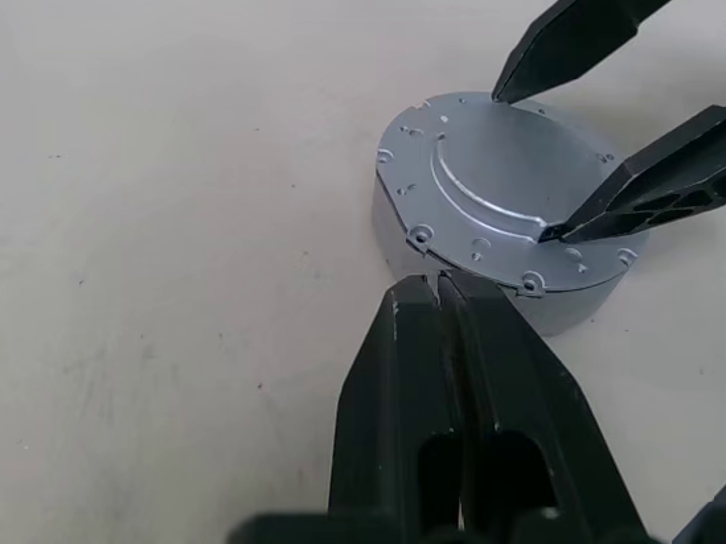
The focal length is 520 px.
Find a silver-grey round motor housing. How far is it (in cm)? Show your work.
Location: (476, 173)
Edge pixels: (377, 153), (636, 256)
Size in the image = sqrt((636 - 377)**2 + (256 - 153)**2) = 279 px
Physical size ~ 8.3 cm
Distance from the camera = focal length * physical size / size in the image = 520 * 8.3 / 279 = 15.5 cm
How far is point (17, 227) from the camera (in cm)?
15.6
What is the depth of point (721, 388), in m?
0.16
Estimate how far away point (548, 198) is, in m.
0.16
